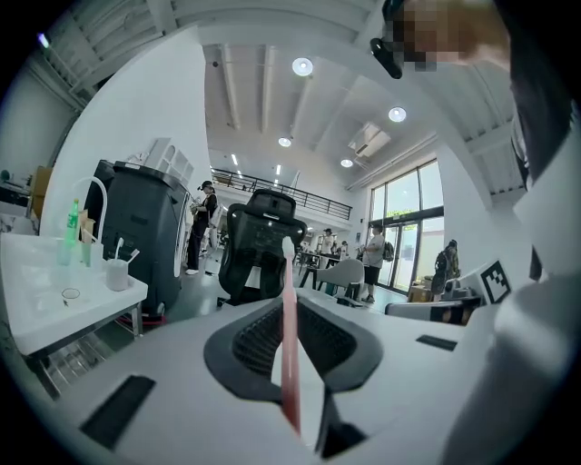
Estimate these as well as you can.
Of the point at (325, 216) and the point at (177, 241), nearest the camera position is the point at (177, 241).
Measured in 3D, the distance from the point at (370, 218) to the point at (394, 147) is 3.1 meters.
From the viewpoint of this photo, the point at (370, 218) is 5.7 meters away.
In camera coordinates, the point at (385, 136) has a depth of 3.6 meters.
